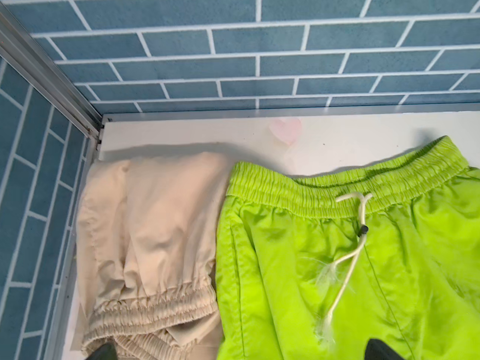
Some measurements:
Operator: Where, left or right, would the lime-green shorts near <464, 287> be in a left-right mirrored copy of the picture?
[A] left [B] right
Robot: A
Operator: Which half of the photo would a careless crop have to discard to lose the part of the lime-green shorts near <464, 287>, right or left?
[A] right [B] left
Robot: A
